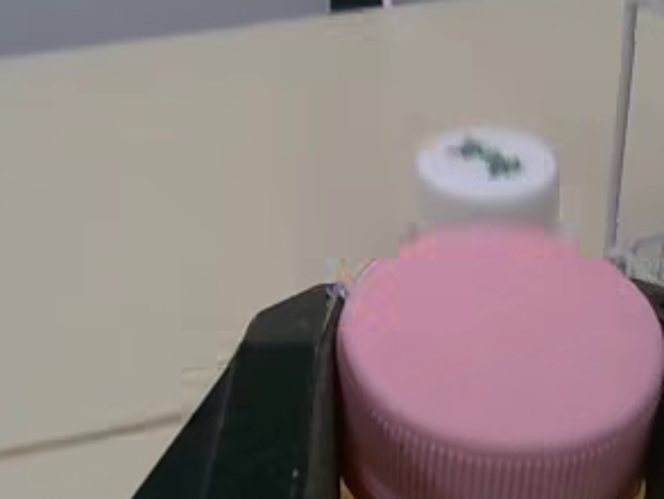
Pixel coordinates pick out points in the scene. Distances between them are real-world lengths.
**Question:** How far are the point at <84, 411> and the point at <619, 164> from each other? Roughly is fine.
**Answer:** 0.22 m

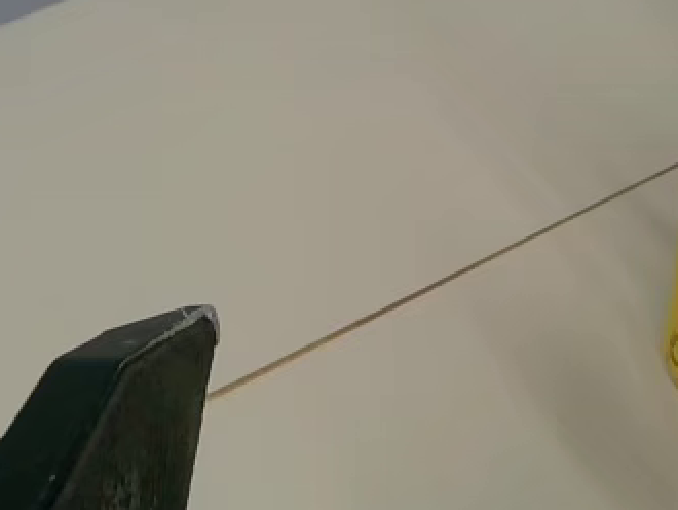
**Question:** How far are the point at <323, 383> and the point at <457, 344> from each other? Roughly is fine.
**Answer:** 0.06 m

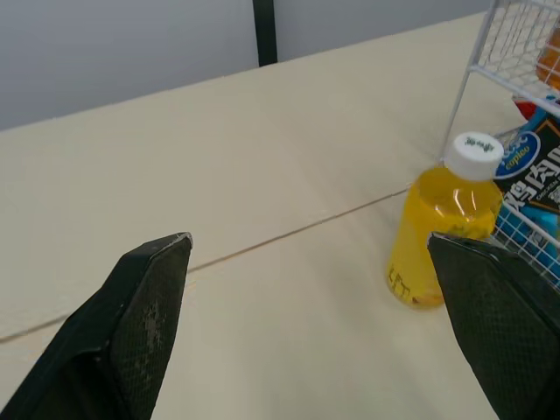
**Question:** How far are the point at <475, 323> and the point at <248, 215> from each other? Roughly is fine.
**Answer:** 0.32 m

